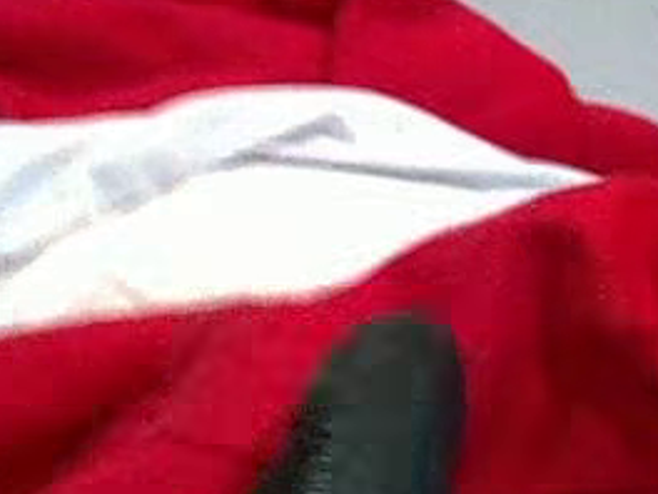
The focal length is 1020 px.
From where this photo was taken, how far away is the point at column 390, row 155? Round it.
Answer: 28 centimeters.
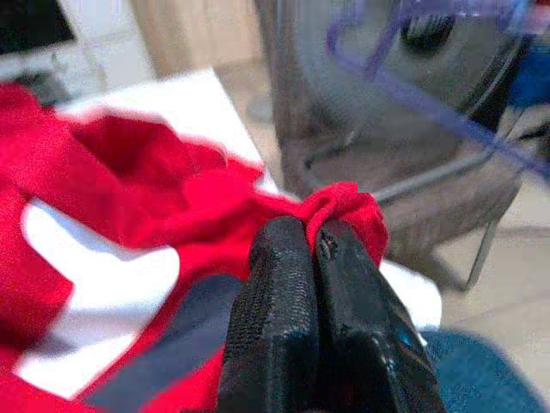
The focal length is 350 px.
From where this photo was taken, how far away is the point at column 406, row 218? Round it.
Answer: 69 centimeters.
